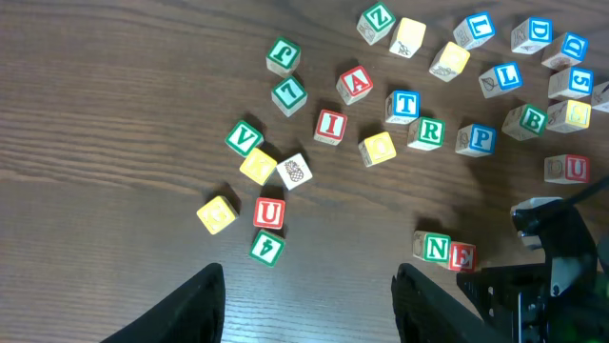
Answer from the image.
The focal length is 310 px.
Q1. After a pan to centre the K-sided block located at (500,80) that stops halfway, on which side of centre does the K-sided block located at (500,80) remain, right or left?
[a] left
[b] right
A1. b

Q2. If the K-sided block located at (500,80) drifted to the right in the image and the yellow-faced cube located at (259,165) didn't move, would the two get closer horizontally?
[a] no
[b] yes
A2. a

